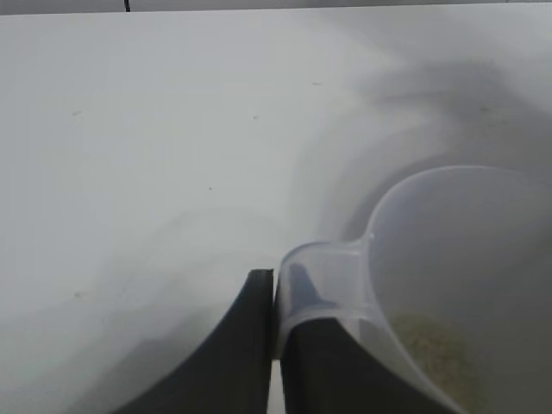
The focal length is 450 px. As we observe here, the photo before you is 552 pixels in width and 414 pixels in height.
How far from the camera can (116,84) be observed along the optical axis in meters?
0.26

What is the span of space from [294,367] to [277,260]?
0.380 feet

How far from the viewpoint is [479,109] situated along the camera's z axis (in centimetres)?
29.1

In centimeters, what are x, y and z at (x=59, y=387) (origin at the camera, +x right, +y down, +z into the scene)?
(-7.3, 6.4, 14.8)

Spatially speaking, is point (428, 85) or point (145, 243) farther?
point (428, 85)

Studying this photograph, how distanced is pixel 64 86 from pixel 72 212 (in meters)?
0.10

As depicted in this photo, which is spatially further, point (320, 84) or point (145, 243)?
point (320, 84)

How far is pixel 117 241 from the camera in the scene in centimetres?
18.8

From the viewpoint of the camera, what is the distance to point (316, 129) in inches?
10.02

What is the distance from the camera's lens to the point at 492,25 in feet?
1.21

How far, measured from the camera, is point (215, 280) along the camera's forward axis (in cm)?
18.2

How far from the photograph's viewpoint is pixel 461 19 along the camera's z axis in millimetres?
372

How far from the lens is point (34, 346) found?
0.16m

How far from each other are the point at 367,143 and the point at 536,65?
0.581 ft

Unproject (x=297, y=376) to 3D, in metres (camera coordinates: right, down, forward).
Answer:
(0.003, 0.029, 0.072)

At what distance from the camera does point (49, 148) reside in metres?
0.22

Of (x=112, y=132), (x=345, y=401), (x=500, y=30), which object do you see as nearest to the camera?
(x=345, y=401)

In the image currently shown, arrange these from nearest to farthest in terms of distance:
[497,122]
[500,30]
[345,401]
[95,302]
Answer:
[345,401]
[95,302]
[497,122]
[500,30]

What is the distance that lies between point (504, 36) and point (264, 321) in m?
0.36

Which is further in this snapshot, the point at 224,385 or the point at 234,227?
the point at 234,227

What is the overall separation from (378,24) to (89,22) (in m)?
0.21

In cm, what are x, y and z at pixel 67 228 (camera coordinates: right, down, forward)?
(-9.0, 1.5, 18.9)

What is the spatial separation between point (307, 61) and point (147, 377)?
0.22 metres
